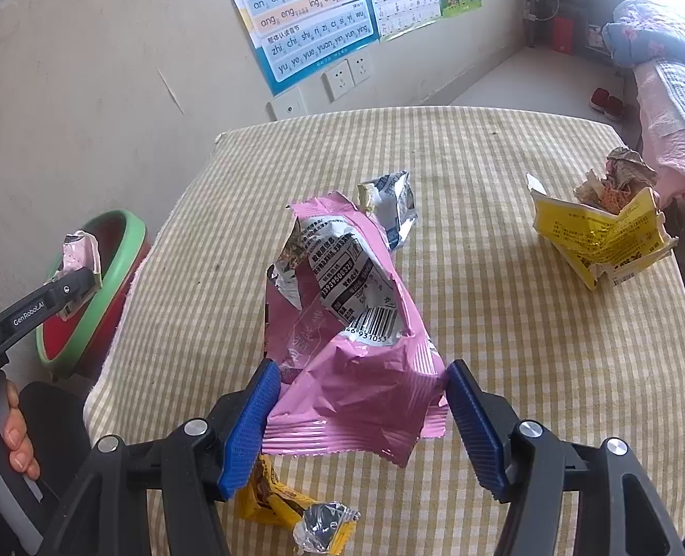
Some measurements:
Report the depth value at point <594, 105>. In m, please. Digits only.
0.933
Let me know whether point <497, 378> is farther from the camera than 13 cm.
Yes
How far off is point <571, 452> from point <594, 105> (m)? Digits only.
1.596
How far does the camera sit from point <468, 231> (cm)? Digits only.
23.4
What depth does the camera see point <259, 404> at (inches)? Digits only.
3.8
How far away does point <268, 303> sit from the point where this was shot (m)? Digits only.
0.154
